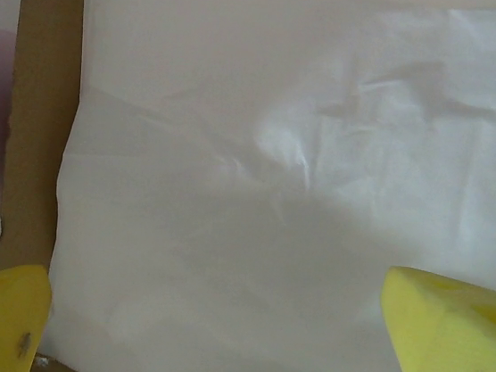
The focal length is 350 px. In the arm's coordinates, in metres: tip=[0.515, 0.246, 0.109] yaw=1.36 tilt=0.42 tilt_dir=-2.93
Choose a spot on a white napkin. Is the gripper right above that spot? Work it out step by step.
White napkin: at (280, 140)
Where the gripper would land: (240, 224)
Error right in the image: about 0.016 m
Error up in the image: about 0.036 m
Image right, in the arm's axes = (cos(yaw), sin(yaw)) = (cos(1.36), sin(1.36)) = (0.209, 0.978)
Image up, in the arm's axes = (-sin(yaw), cos(yaw)) = (-0.978, 0.209)
Move = error right * image right + error up * image up = 0.016 * (0.209, 0.978) + 0.036 * (-0.978, 0.209) = (-0.032, 0.023) m
Goal = tip + move = (0.515, 0.246) + (-0.032, 0.023) = (0.483, 0.269) m
Length of the move = sqrt((-0.032)^2 + 0.023^2) = 0.039 m
Lined up (within 0.02 m)? 0.039 >= 0.02, so no
